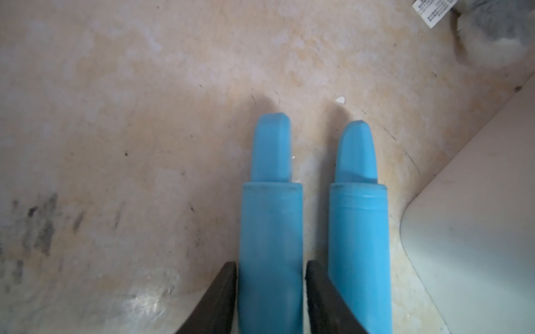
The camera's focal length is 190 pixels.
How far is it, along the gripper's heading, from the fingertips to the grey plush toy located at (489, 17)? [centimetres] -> Approx. 11.3cm.
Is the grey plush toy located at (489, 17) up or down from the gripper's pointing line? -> Up.
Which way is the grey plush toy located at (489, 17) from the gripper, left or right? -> Right.
